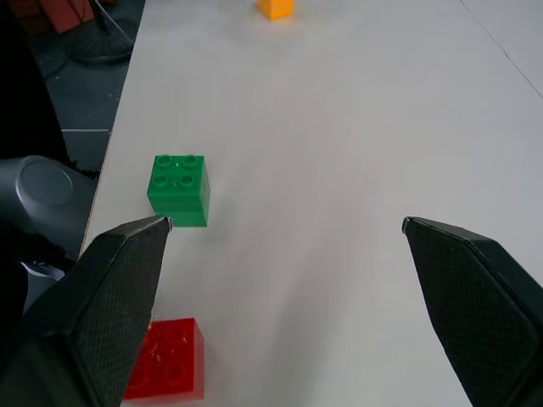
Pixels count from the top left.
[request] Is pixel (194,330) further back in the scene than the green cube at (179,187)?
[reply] No
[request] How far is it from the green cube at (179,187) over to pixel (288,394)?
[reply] 0.123 meters
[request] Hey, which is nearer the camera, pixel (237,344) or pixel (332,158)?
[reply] Pixel (237,344)
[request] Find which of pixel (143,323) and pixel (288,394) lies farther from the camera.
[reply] Pixel (288,394)
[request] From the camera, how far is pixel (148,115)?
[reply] 0.281 meters
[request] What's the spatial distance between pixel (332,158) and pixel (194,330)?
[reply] 0.160 meters
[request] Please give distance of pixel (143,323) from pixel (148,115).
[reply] 0.236 meters
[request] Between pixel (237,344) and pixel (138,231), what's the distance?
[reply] 0.120 meters
